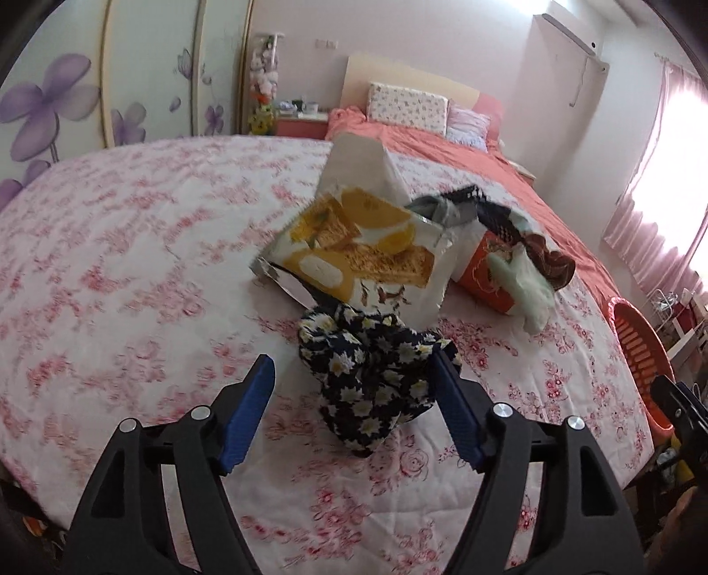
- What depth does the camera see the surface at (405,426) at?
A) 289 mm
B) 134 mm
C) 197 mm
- B)
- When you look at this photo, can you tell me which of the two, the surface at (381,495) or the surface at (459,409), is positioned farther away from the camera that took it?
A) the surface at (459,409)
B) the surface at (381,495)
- B)
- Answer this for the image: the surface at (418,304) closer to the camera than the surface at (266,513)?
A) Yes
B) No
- B)
